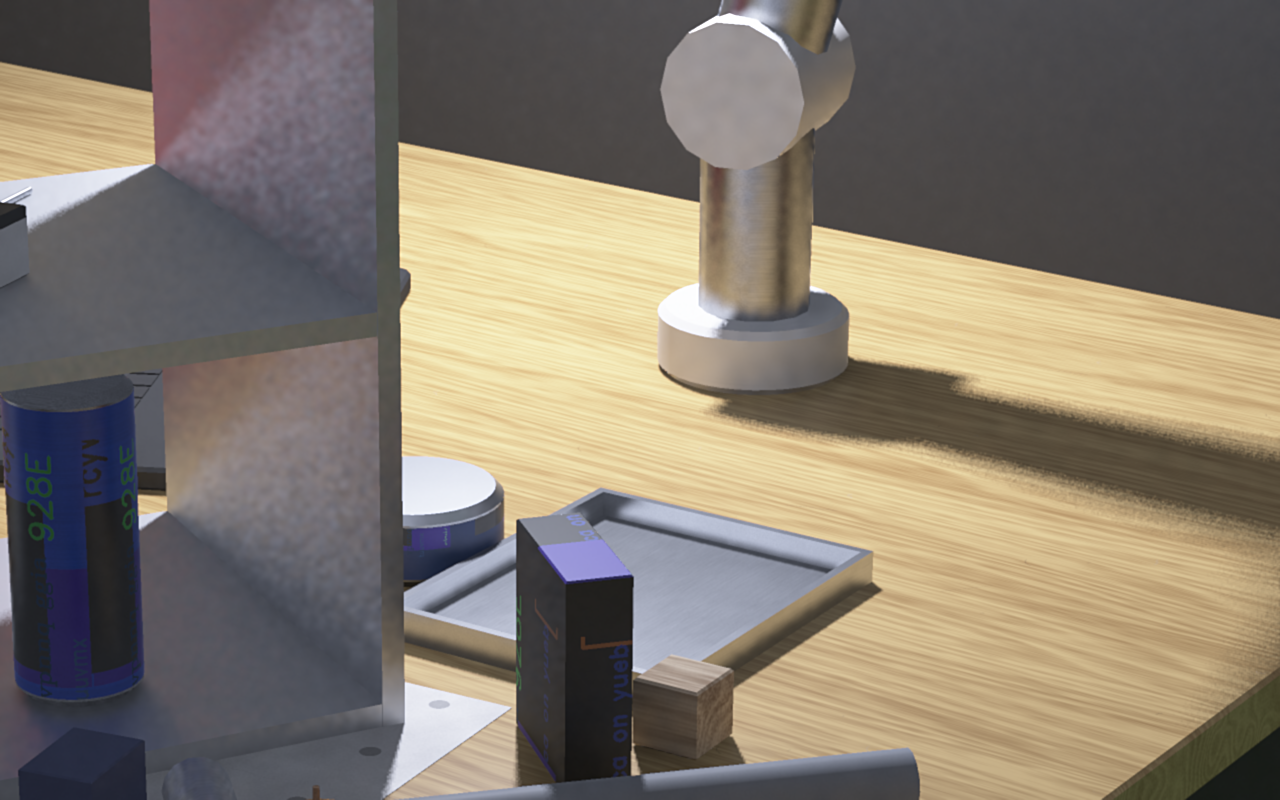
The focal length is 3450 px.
Query: Looking at this photo, what's the depth of the block at pixel x=683, y=707?
Result: 1.39 meters
Query: Tell me the distance between the block at pixel x=683, y=707 and the can at pixel x=73, y=540.
Result: 0.25 meters
Query: Estimate the true distance between the box at pixel x=573, y=648 and pixel x=862, y=574.
Result: 0.26 meters
